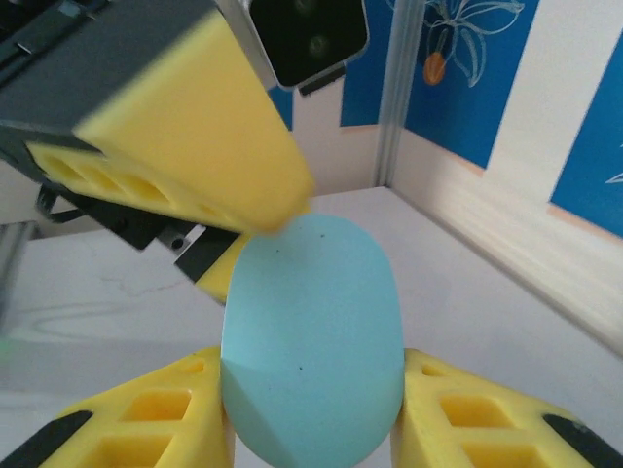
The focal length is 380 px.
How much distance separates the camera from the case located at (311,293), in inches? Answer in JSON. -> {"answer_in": 3}
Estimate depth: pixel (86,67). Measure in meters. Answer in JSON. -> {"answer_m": 0.08}
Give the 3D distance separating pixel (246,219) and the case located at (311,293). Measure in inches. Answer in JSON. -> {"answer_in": 1}
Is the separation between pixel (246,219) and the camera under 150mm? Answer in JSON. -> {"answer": true}
